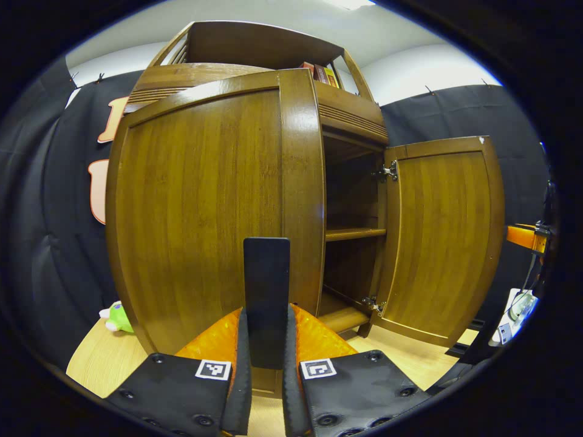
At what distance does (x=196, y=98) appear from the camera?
0.495 ft

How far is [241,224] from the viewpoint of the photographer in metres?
0.160

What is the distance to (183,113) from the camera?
157 mm

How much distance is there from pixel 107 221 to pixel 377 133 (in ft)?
1.820

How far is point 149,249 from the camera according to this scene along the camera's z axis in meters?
0.167

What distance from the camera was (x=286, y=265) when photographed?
0.108 meters

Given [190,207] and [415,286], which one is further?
[415,286]

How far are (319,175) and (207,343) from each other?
5.65 inches

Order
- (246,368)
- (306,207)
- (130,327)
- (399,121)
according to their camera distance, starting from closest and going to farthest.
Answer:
1. (246,368)
2. (306,207)
3. (130,327)
4. (399,121)

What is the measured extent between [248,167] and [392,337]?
655mm

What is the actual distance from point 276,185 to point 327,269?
1.956 ft

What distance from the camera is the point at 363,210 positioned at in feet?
1.676

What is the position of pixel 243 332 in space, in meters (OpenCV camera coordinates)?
(-0.024, 0.073, 0.089)

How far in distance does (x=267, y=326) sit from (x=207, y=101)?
0.772 ft

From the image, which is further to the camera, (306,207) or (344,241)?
(344,241)

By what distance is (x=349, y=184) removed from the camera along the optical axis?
0.552 metres

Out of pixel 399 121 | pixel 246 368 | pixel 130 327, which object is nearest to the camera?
pixel 246 368

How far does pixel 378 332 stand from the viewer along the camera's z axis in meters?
0.483

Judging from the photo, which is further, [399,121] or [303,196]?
[399,121]

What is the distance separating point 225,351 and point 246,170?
0.495 ft

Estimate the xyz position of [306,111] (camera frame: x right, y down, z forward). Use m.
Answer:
(0.016, -0.102, 0.141)

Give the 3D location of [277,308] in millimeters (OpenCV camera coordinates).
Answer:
(-7, 63, 108)

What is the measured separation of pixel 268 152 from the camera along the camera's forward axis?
158mm
